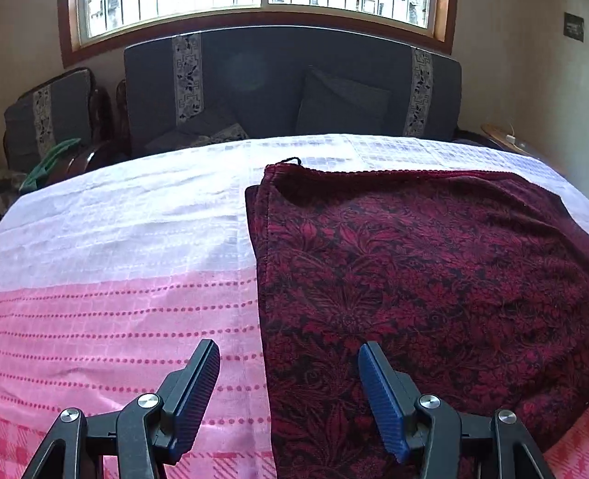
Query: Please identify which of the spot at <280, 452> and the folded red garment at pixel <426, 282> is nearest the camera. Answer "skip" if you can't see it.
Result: The spot at <280, 452>
